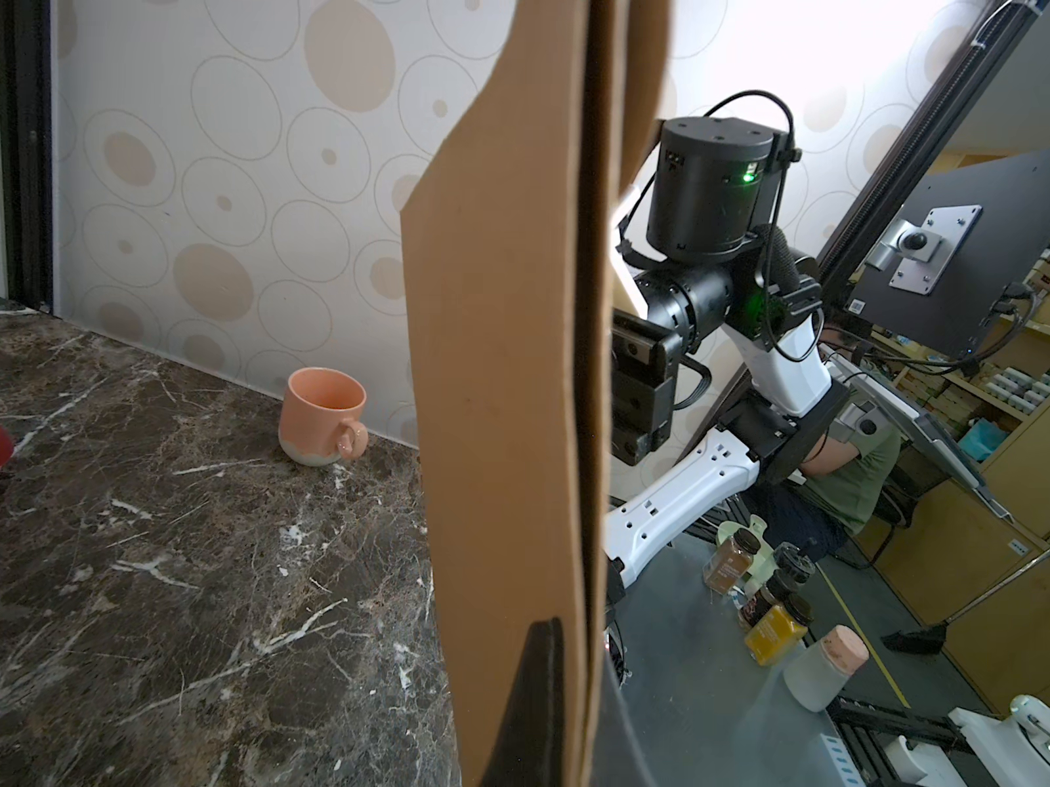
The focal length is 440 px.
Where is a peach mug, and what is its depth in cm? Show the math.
Position in the image: (324, 435)
Opposite edges: (323, 368), (323, 465)
Apparent size = 465 - 368 = 97 px
Physical size ≈ 11.8 cm
Depth = focal length * physical size / apparent size = 440 * 11.8 / 97 = 53.5 cm
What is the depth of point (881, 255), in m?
0.648
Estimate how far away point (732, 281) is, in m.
0.285
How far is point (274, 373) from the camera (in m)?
0.698
